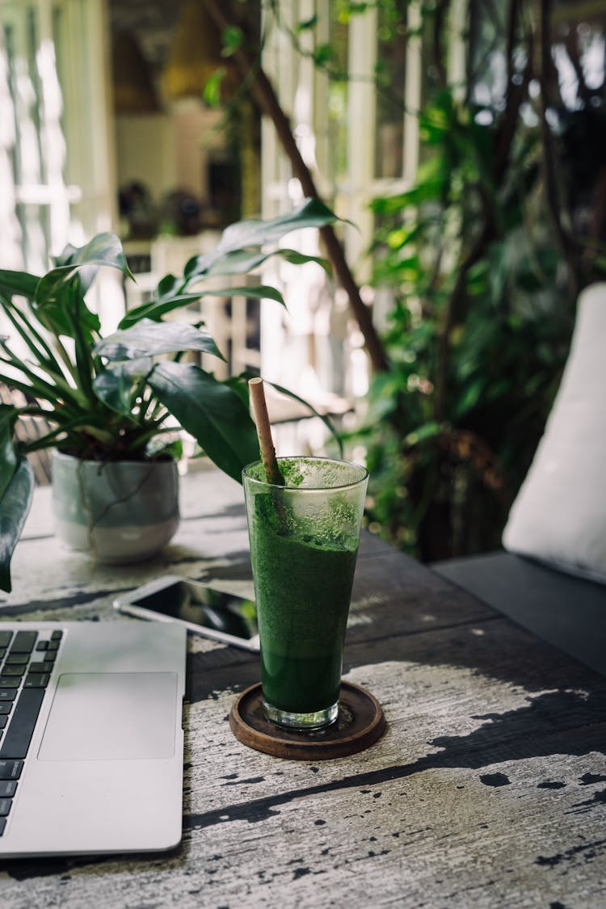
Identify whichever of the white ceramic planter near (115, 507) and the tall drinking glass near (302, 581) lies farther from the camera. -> the white ceramic planter
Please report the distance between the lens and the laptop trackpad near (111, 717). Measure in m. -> 0.82 m
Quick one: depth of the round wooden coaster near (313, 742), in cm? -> 80 cm
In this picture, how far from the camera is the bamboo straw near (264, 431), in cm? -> 79 cm
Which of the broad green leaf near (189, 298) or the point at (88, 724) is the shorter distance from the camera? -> the point at (88, 724)
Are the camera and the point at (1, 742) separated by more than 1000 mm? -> no
